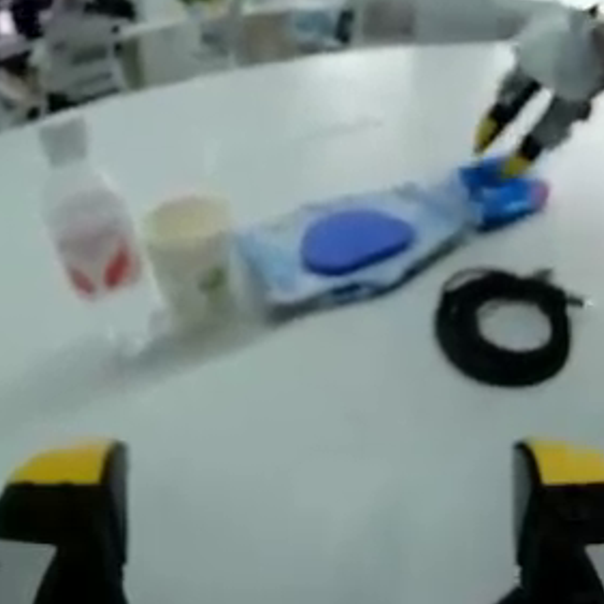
Operator: To grasp the paper cup at pixel (188,235), what opening width is needed? I need it in inches.
Robot: 2
Operator: The paper cup at pixel (188,235) or the blue disc at pixel (344,241), farther from camera?
Robot: blue disc
Operator: distance the paper cup at pixel (188,235) and the blue disc at pixel (344,241)
I need it in inches.
Robot: 6
Operator: How long would the paper cup at pixel (188,235) be if I held it up to a ruler? I need it in inches.
Robot: 4
